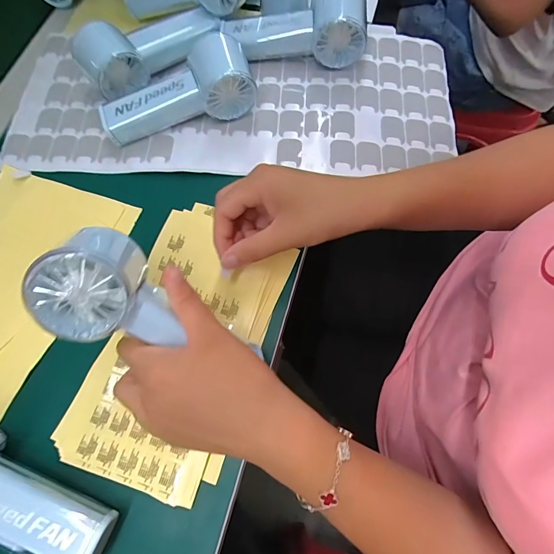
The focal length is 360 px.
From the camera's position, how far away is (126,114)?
13.58 inches

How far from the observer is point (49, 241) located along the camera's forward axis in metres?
0.346

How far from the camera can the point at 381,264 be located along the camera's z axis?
0.446 metres

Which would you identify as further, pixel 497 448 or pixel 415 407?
pixel 415 407

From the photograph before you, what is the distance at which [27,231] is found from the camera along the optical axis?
13.70 inches

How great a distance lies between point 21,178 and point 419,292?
45.8 cm

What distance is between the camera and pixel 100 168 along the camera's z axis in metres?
0.361

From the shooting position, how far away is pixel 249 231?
0.297 metres

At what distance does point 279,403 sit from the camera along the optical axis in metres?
0.211

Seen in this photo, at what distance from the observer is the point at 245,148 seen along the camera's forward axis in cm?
36.1

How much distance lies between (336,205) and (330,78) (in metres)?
0.218

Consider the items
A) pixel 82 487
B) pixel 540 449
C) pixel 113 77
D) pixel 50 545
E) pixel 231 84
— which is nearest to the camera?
pixel 540 449

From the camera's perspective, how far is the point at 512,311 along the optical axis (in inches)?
8.58

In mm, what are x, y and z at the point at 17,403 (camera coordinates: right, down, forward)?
(-214, 104, 293)

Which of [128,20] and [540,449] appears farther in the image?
[128,20]

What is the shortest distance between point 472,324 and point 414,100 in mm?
242

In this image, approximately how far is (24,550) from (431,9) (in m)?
0.870

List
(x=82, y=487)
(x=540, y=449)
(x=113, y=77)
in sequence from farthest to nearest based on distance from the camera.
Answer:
1. (x=113, y=77)
2. (x=82, y=487)
3. (x=540, y=449)

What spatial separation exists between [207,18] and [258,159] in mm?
174

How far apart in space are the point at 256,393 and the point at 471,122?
74.7 centimetres

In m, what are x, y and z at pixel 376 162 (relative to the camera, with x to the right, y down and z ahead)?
(0.098, -0.113, 0.351)

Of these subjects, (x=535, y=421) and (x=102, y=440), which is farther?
(x=102, y=440)

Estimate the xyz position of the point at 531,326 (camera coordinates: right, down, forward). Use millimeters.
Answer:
(146, 28, 205)
